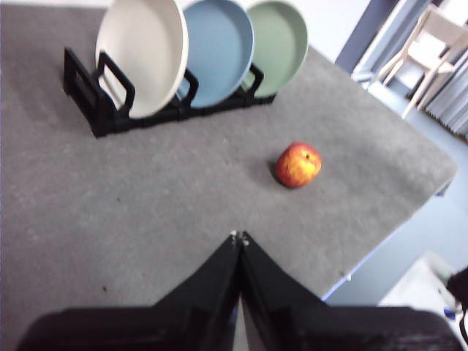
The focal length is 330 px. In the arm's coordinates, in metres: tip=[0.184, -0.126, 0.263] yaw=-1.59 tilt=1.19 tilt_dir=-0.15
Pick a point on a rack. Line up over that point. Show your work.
Rack: at (106, 120)
Going straight down, the gripper lands: below the image
Offset right in the image ≈ -0.133 m
Offset up in the image ≈ 0.338 m
Image right, in the arm's axes = (cos(yaw), sin(yaw)) = (cos(-1.59), sin(-1.59)) = (-0.019, -1.000)
Image up, in the arm's axes = (-sin(yaw), cos(yaw)) = (1.000, -0.019)
Move = offset right × image right + offset up × image up = -0.133 × (-0.019, -1.000) + 0.338 × (1.000, -0.019) = (0.341, 0.127) m
Goal = tip + move = (0.184, -0.126) + (0.341, 0.127) = (0.525, 0.001) m
Distance to move = √(0.341² + 0.127²) = 0.364 m
Lined up before the move (within 0.02 m)? 0.364 ≥ 0.02, so no
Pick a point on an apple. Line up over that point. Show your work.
Apple: at (300, 164)
Going straight down, the gripper lands: below the image
Offset right in the image ≈ 0.169 m
Offset up in the image ≈ 0.319 m
Image right, in the arm's axes = (cos(yaw), sin(yaw)) = (cos(-1.59), sin(-1.59)) = (-0.019, -1.000)
Image up, in the arm's axes = (-sin(yaw), cos(yaw)) = (1.000, -0.019)
Move = offset right × image right + offset up × image up = 0.169 × (-0.019, -1.000) + 0.319 × (1.000, -0.019) = (0.316, -0.175) m
Goal = tip + move = (0.184, -0.126) + (0.316, -0.175) = (0.500, -0.301) m
Distance to move = √(0.316² + (-0.175)²) = 0.361 m
Lined up before the move (within 0.02 m)? 0.361 ≥ 0.02, so no
